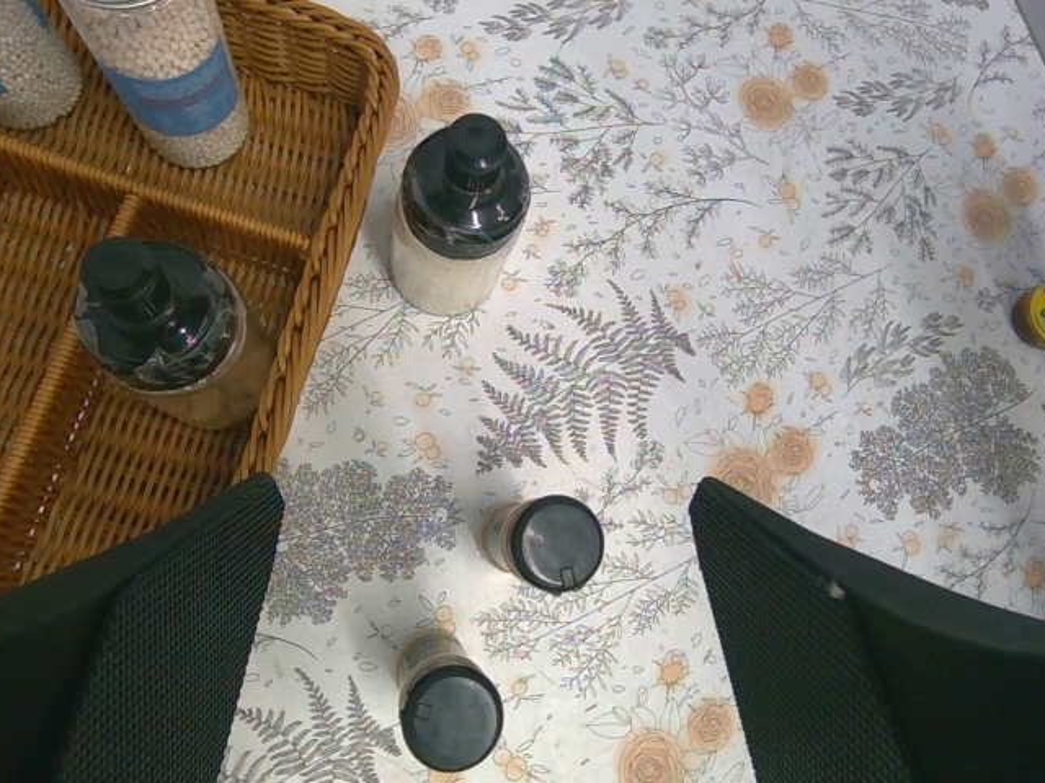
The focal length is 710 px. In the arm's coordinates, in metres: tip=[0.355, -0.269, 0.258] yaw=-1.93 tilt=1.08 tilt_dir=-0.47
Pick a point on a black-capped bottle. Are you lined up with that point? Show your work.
Black-capped bottle: pixel (462, 186)
Going straight down, the gripper lands at: (405, 518)
Offset right in the picture ≈ 0.012 m
Offset up in the picture ≈ 0.136 m
Picture right, in the arm's axes = (cos(yaw), sin(yaw)) = (cos(-1.93), sin(-1.93)) = (-0.352, -0.936)
Picture up, in the arm's axes = (-sin(yaw), cos(yaw)) = (0.936, -0.352)
Move = offset right * picture right + offset up * picture up = 0.012 * (-0.352, -0.936) + 0.136 * (0.936, -0.352) = (0.123, -0.059) m
Goal = tip + move = (0.355, -0.269) + (0.123, -0.059) = (0.478, -0.328) m
Distance to move = sqrt(0.123^2 + (-0.059)^2) = 0.136 m
Lined up (within 0.02 m)? 0.136 >= 0.02, so no
